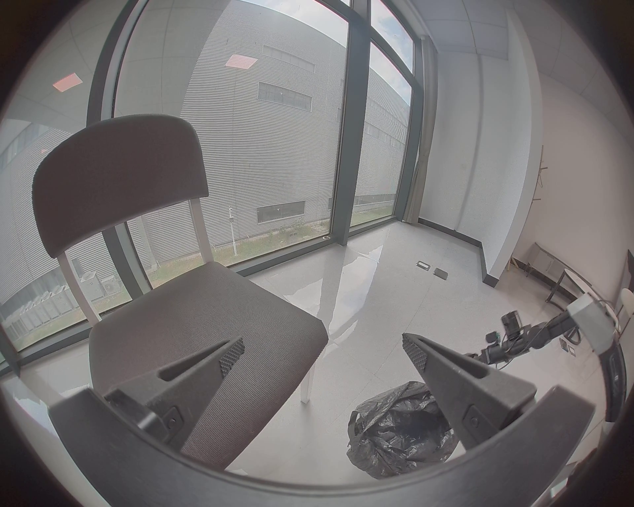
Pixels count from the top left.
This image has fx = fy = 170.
nearest to cam (pixel <288, 198>|pixel <235, 322>):
pixel <235, 322>
pixel <172, 321> depth (from camera):
23.6 centimetres
pixel <418, 253> minus pixel <213, 248> depth:
65.2 centimetres
depth reading for pixel <419, 354>:
7.2 centimetres
real distance pixel <172, 321> to pixel <213, 248>:
74.8 centimetres
